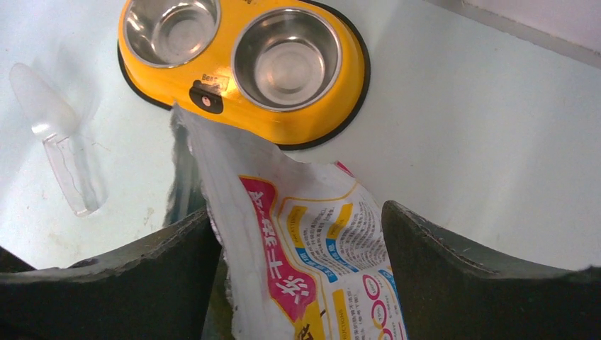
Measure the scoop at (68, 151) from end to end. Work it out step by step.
Physical span ≈ 22.4 cm
Opposite edges: (26, 65), (97, 208)
Apparent span = √((97 - 26)² + (208 - 65)²) = 160 px
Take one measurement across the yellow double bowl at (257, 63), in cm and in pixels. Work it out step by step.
Physical span ≈ 35.7 cm
Opposite edges: (123, 74), (368, 74)
Apparent span = 368 - 123 = 245 px
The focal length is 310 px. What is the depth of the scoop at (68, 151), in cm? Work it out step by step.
Distance = focal length × physical span / apparent span = 310 × 22.4 / 160 = 43.4 cm
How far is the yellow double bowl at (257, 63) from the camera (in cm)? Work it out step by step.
Distance = focal length × physical span / apparent span = 310 × 35.7 / 245 = 45.2 cm
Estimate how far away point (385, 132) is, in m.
0.397
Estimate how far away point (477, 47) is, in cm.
40.2
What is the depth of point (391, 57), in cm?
41.2
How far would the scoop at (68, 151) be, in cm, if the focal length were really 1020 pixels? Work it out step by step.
Distance = focal length × physical span / apparent span = 1020 × 22.4 / 160 = 142.8 cm
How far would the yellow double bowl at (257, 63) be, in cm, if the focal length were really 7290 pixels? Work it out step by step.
Distance = focal length × physical span / apparent span = 7290 × 35.7 / 245 = 1062.3 cm
